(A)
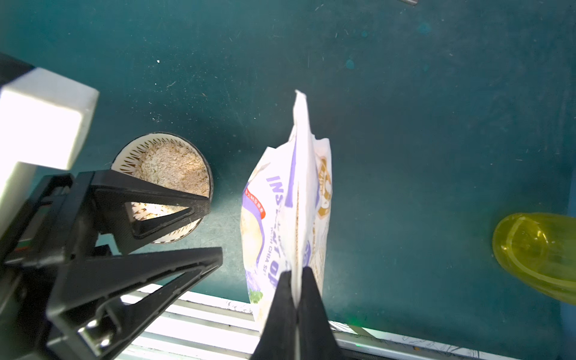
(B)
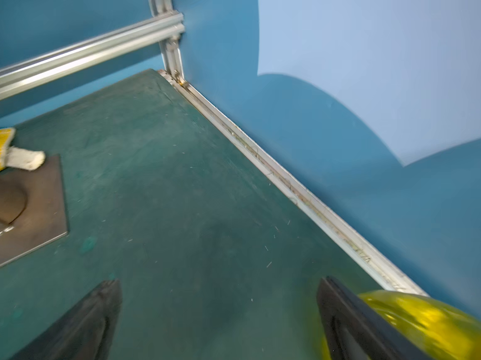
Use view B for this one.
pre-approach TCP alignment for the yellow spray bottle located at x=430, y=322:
Right 130 millimeters and down 41 millimeters
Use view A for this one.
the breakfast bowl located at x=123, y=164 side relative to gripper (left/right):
Left
